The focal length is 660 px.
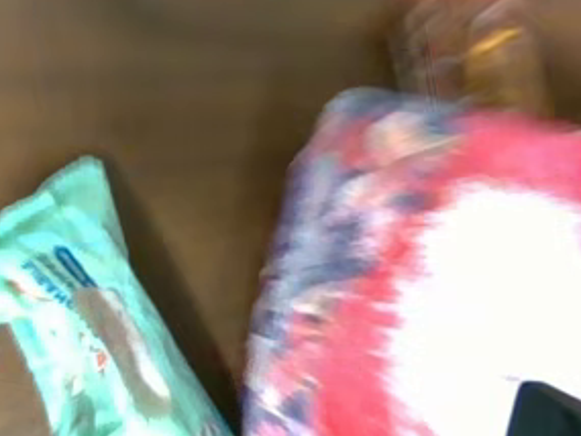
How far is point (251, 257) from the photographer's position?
0.238 m

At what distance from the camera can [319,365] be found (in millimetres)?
190

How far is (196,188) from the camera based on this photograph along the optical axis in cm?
23.6

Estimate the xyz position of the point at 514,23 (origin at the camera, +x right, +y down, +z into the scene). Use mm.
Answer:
(86, -76, 280)

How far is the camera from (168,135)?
0.236 meters

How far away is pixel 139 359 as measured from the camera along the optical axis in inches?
7.47

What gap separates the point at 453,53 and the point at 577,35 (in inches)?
2.08

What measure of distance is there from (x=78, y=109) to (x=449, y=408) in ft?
0.503

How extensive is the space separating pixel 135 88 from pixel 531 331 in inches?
5.83

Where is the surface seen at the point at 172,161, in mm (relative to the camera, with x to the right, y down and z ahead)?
(-43, -20, 235)

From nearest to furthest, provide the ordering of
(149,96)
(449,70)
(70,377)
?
(70,377) < (149,96) < (449,70)

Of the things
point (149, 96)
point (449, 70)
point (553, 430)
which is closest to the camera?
point (553, 430)

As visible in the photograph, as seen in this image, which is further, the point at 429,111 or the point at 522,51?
the point at 522,51

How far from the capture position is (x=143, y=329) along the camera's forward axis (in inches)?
7.64

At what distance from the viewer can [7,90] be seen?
0.223m

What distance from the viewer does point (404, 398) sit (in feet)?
0.618

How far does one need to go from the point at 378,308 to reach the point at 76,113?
0.124 metres

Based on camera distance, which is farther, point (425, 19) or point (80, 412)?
point (425, 19)

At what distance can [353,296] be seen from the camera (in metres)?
0.189

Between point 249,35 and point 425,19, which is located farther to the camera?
point 425,19

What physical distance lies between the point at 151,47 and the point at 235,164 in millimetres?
53

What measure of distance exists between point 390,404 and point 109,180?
118mm

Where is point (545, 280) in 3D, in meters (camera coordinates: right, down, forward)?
(0.065, 0.016, 0.190)
